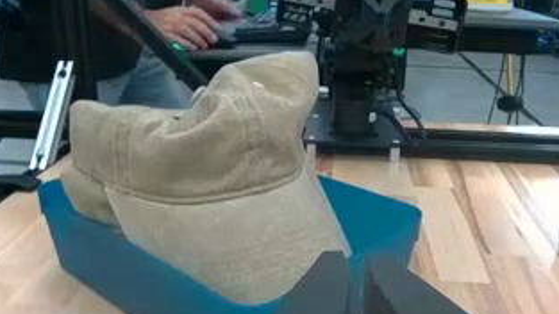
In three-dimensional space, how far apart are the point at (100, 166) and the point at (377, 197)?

Roughly 20.8 cm

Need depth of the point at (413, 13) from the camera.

Roughly 59.2 cm

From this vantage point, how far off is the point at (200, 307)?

Roughly 33.8 cm

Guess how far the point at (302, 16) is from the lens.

Roughly 62.1 cm

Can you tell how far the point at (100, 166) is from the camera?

Roughly 38.8 cm

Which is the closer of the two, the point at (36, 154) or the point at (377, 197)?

The point at (377, 197)

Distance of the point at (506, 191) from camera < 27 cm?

Nope

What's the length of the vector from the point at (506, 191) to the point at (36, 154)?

Roughly 56.0 cm

